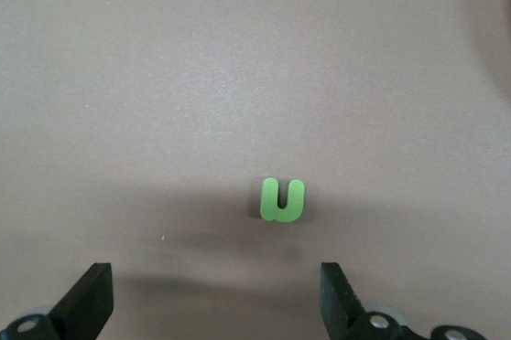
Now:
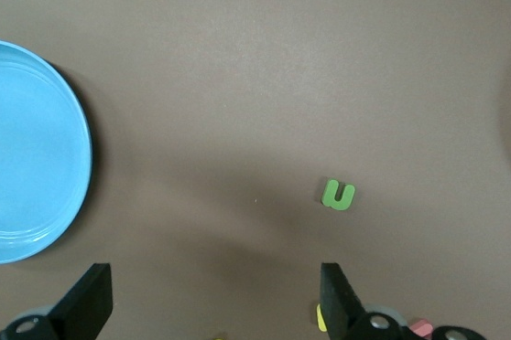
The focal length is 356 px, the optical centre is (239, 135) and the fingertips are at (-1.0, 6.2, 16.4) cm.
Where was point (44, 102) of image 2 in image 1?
out of view
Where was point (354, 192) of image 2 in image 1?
[304, 190]
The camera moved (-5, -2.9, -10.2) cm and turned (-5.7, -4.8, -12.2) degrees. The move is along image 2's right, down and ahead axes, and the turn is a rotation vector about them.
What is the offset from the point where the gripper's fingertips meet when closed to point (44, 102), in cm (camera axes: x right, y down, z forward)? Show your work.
In image 1: out of view, so can't triangulate
Depth by eye ≈ 31.9 cm
Right of the camera = (x - centre x) · depth / focal length = (44 - 239) · 31.9 / 356 = -17.5 cm
Down from the camera = (y - centre y) · depth / focal length = (102 - 135) · 31.9 / 356 = -3.0 cm
From the fingertips = (right, down, depth) - fingertips = (-17.5, -3.0, 31.9) - (-1.0, 6.2, 16.4) = (-16.5, -9.2, 15.5) cm
Is that point where the fingertips would close? no
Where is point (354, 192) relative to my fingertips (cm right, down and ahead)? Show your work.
In image 1: (304, 190)
Lens distortion: small
With the camera's turn undone = (304, 190) rotated by (5.7, 4.8, 12.2) degrees = (325, 171)
Shift in x = 325 - 354 = -29 px
Pixels from centre = 325 - 239 = 86 px
Depth = (focal length · move right - pixels from centre · move ahead) / shift = (356 · (-5) - 86 · (-10.2)) / (-29) = (-1780 - (-877.2)) / (-29) = -902.8 / (-29) = 31.1 cm
Right of the camera = (x - centre x) · depth / focal length = (354 - 239) · 31.1 / 356 = 10.0 cm
Down from the camera = (y - centre y) · depth / focal length = (192 - 135) · 31.1 / 356 = 5.0 cm
From the fingertips = (right, down, depth) - fingertips = (10.0, 5.0, 31.1) - (-1.0, 6.2, 16.4) = (11.0, -1.2, 14.7) cm
Is that point where the fingertips would close? no
